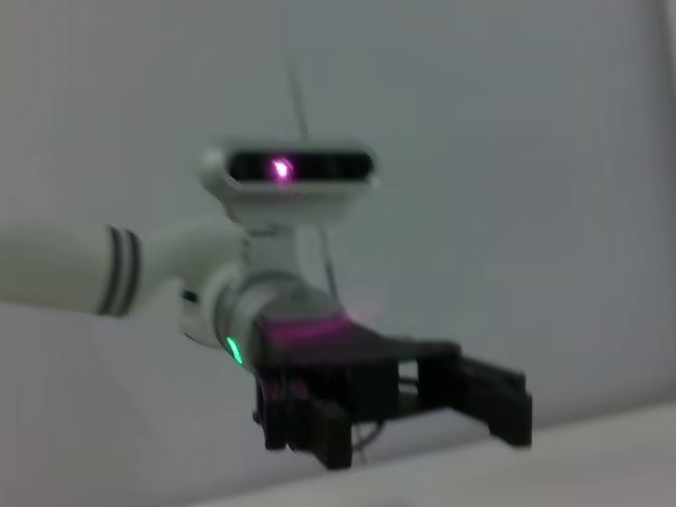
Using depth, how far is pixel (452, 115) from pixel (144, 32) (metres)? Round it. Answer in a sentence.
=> I'd say 0.30 m.
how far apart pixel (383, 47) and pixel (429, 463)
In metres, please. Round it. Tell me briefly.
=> Approximately 0.41 m.
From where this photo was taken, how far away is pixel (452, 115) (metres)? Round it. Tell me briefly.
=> Approximately 0.82 m.
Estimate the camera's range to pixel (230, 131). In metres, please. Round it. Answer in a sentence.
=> Pixel (230, 131) sits about 0.79 m away.
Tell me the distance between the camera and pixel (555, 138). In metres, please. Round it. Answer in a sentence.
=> That's 0.85 m.
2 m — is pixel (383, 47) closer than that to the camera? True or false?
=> True
